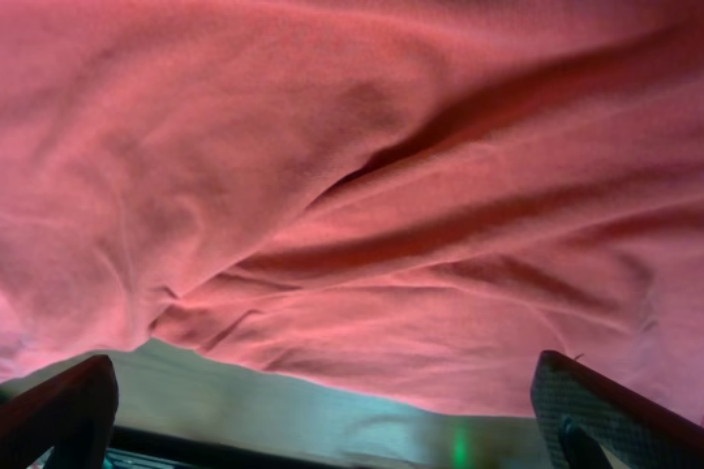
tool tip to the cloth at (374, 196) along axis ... 10.4 centimetres
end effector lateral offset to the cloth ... 2.3 centimetres to the right
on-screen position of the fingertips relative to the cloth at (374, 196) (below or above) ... below
